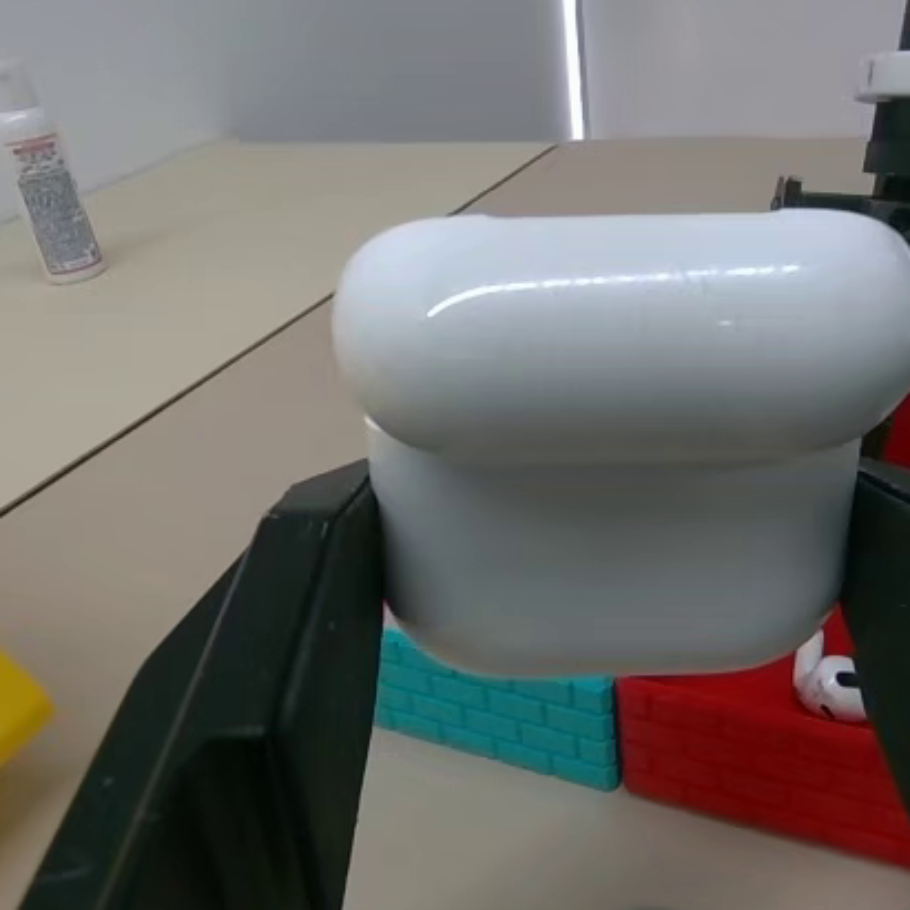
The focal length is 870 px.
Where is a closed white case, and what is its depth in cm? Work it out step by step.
Pixel: (632, 441)
Opposite edges: (370, 447), (859, 441)
Span in pixels = √((859 - 370)² + (447 - 441)²) = 489 px
Actual span ≈ 4.6 cm
Depth = focal length · actual span / span in pixels = 870 · 4.6 / 489 = 8.2 cm
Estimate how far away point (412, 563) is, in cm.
9.0
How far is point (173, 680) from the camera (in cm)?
6.5
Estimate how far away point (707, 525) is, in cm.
8.5
